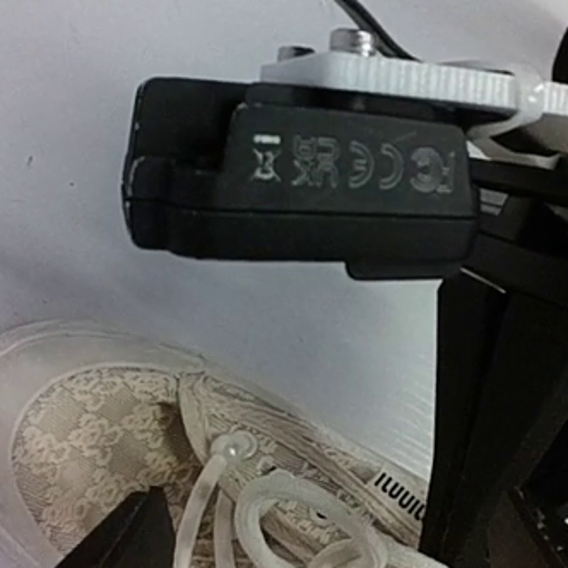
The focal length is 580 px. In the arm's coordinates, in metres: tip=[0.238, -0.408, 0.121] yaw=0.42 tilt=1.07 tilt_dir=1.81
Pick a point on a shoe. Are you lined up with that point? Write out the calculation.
Shoe: pixel (67, 420)
Going straight down, the gripper lands at: (268, 532)
Gap right in the image ~ -0.059 m
Gap up in the image ~ 0.027 m
Image right, in the arm's axes = (cos(yaw), sin(yaw)) = (cos(0.42), sin(0.42)) = (0.913, 0.408)
Image up, in the arm's axes = (-sin(yaw), cos(yaw)) = (-0.408, 0.913)
Move = gap right * image right + gap up * image up = -0.059 * (0.913, 0.408) + 0.027 * (-0.408, 0.913) = (-0.065, 0.001) m
Goal = tip + move = (0.238, -0.408) + (-0.065, 0.001) = (0.173, -0.407) m
Length of the move = sqrt((-0.065)**2 + 0.001**2) = 0.065 m
Lined up (within 0.02 m)? 0.065 >= 0.02, so no
